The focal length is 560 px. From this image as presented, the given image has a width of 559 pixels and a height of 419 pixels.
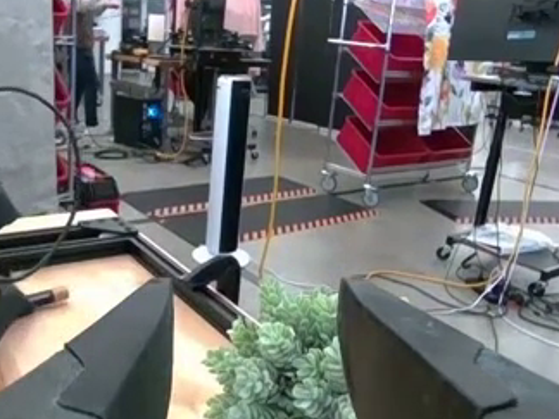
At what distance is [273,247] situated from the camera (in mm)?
3181

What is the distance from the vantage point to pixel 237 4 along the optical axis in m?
4.938

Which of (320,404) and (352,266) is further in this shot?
(352,266)

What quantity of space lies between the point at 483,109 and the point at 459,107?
0.291 m

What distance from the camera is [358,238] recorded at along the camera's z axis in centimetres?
349.7

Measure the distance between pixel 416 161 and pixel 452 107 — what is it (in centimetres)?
49.6

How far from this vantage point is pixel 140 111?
4.937m

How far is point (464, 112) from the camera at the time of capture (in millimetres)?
4191

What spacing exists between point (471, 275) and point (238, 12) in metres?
3.118

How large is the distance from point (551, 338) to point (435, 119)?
5.975 ft

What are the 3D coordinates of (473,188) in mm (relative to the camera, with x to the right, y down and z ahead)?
(1511, -165, 4680)

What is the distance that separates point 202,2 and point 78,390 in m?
5.131

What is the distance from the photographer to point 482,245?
3.065 metres

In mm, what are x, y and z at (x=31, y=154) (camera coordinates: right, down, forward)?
(-1016, -228, 2177)

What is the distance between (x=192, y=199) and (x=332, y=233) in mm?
1006

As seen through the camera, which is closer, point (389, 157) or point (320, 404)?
point (320, 404)

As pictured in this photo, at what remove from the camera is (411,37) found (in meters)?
3.895

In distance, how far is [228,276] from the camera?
607mm

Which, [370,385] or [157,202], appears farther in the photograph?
[157,202]

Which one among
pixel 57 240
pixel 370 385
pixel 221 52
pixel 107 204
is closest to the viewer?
pixel 370 385

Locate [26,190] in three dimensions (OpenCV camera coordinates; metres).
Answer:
(-1.048, -0.079, 2.198)

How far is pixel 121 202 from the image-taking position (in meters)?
3.596

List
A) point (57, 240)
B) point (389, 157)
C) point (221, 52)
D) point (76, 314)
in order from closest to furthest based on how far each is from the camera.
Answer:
point (76, 314), point (57, 240), point (389, 157), point (221, 52)
